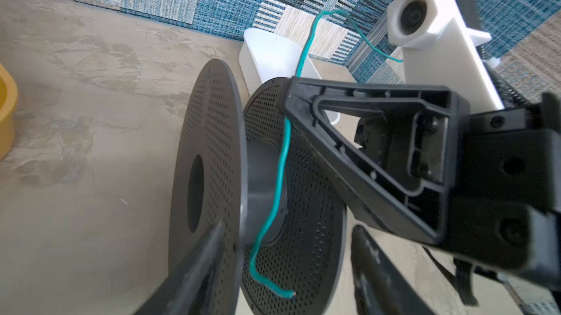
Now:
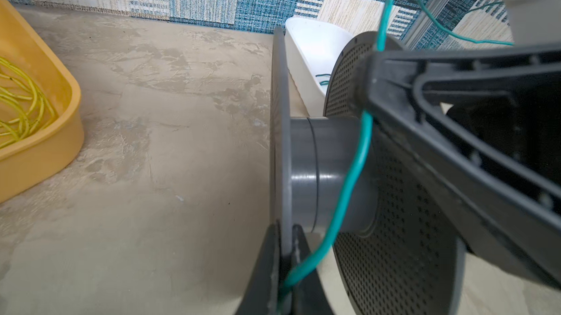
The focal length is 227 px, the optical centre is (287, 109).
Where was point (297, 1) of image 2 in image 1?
[257, 11]
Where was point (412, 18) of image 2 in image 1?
[358, 41]
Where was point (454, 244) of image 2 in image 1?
moved
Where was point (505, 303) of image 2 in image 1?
hidden
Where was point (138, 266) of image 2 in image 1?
[76, 270]
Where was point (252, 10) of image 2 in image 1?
[211, 13]
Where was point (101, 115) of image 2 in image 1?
[35, 112]
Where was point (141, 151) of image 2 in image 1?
[83, 153]
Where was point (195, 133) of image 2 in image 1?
[143, 136]
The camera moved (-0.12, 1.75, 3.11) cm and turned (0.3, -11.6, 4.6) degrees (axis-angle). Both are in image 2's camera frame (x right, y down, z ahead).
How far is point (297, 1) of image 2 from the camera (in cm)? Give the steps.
Same point in image 1: (257, 11)
Lens distortion: small, but non-square pixels can throw off triangulation
Depth by eye ≈ 53.8 cm
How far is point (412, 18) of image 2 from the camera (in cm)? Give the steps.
Same point in image 1: (358, 41)
Lens distortion: small, but non-square pixels can throw off triangulation
Depth by eye ≈ 69.7 cm
